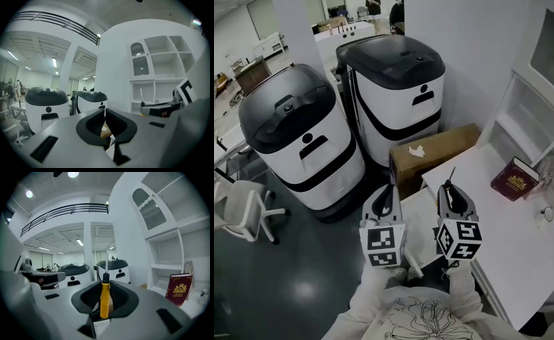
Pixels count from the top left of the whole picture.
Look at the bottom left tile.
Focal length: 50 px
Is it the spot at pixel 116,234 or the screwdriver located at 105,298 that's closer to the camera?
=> screwdriver located at 105,298
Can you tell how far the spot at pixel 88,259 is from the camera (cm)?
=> 137.3
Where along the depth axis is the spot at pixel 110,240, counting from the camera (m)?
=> 3.962
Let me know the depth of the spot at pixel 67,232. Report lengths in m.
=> 2.140
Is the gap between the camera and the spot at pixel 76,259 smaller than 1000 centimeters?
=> Yes.
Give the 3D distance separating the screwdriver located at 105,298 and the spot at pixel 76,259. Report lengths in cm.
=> 631.6
